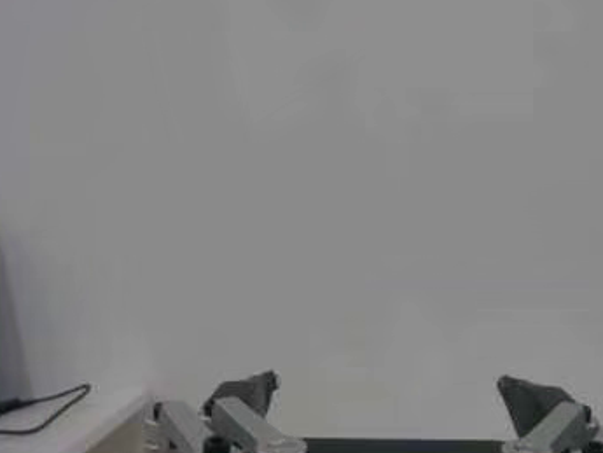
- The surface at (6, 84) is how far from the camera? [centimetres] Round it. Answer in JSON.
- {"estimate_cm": 78}
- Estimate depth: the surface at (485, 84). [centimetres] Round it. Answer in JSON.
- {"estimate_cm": 66}
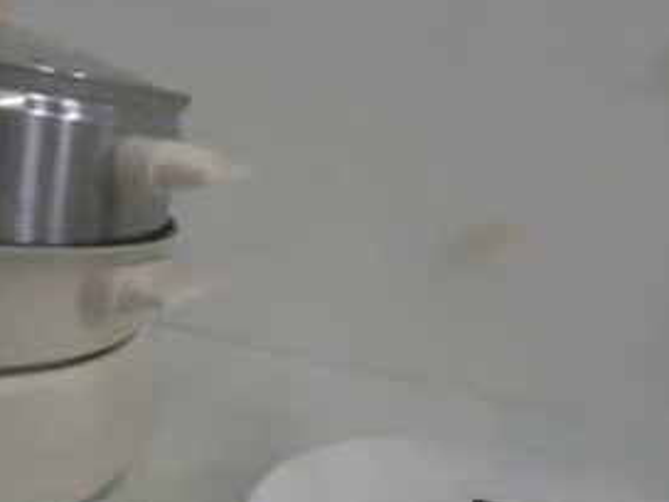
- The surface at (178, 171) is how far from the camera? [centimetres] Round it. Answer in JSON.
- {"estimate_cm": 37}
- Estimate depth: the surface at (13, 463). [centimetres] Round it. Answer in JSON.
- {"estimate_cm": 36}
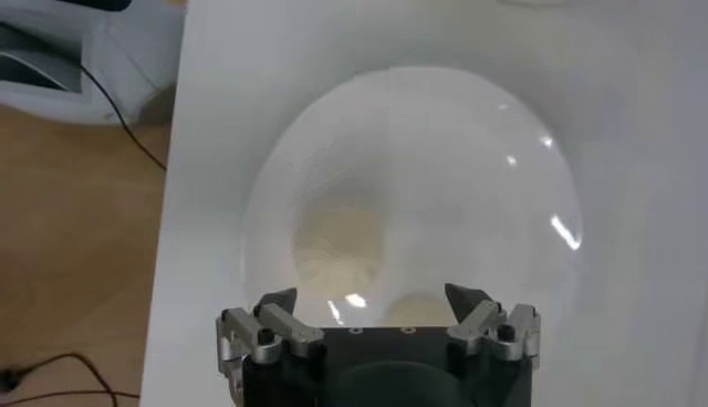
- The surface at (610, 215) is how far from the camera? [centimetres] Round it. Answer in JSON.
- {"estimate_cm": 38}
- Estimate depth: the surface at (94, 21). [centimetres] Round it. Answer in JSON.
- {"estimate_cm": 73}
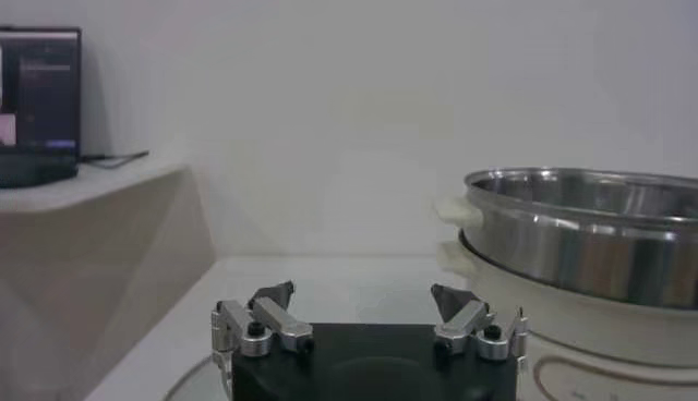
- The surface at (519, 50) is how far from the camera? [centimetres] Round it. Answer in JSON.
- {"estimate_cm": 68}
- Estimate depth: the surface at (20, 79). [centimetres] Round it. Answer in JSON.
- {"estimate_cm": 70}
